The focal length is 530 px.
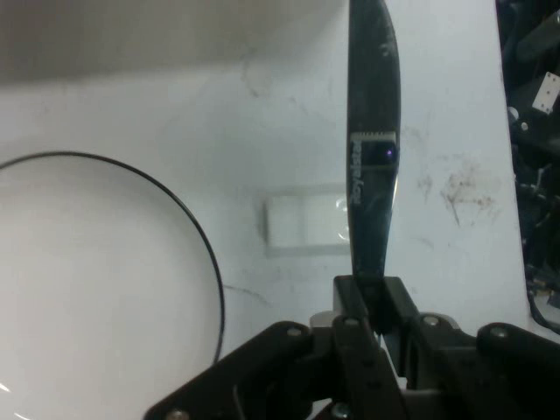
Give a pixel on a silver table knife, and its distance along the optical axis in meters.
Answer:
[372, 175], 0.173 meters

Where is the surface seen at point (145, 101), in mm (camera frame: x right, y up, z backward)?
(-80, 65, -317)

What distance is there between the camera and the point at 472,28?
0.312 metres

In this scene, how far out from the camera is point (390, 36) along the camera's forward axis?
168mm

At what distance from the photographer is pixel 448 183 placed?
1.025 ft

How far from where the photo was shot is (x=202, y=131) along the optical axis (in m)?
0.316

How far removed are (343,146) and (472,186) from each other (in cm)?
7.9

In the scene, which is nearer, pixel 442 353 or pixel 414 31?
pixel 442 353

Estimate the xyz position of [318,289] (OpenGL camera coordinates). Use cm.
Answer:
(2.3, -4.8, -31.5)

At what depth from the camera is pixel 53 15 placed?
31.9 cm

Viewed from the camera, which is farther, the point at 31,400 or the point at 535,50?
the point at 535,50

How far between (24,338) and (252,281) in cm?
13.9

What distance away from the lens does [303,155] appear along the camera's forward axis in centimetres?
31.5

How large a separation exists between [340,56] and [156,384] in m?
0.222

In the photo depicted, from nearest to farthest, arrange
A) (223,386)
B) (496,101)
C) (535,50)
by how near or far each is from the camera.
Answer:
(223,386)
(496,101)
(535,50)

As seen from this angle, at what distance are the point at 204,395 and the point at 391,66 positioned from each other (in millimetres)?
115

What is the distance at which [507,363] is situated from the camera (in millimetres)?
125

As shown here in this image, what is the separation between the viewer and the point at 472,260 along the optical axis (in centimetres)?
31.2
